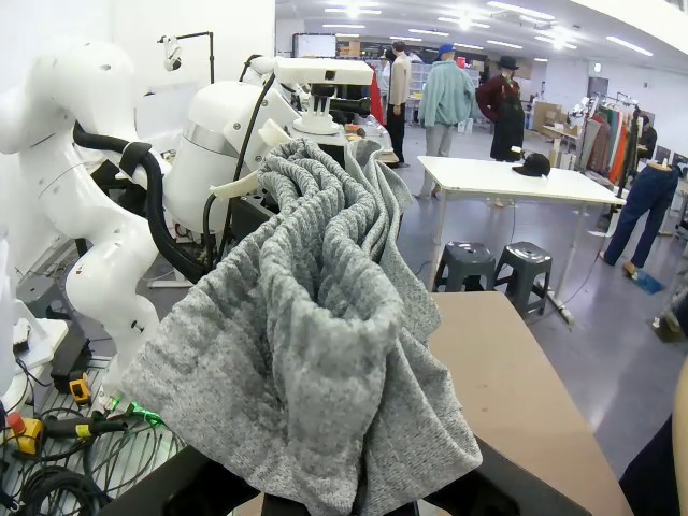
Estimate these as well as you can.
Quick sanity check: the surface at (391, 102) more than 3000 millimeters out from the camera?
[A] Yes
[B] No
A

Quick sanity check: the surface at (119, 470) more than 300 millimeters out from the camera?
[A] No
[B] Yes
B

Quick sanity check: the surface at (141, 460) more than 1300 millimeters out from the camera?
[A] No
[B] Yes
A

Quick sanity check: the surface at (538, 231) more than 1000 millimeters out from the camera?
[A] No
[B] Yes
B

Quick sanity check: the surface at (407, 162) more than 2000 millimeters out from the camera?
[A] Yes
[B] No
A

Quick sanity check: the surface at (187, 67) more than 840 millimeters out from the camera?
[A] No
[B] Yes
B

